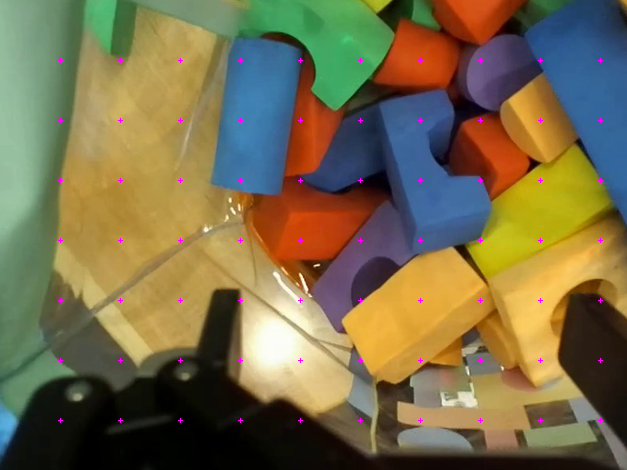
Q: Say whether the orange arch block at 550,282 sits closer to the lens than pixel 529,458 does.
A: No
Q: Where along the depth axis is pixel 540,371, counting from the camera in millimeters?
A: 323
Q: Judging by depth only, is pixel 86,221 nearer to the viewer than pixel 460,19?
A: No
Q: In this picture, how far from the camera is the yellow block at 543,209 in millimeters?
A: 303
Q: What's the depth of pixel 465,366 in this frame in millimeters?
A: 367
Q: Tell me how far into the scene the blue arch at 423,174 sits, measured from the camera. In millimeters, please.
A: 295
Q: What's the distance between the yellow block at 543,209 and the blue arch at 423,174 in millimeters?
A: 65
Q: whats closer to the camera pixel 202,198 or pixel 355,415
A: pixel 355,415
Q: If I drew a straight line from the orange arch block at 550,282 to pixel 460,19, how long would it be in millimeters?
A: 137
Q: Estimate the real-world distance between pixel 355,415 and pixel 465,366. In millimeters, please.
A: 102
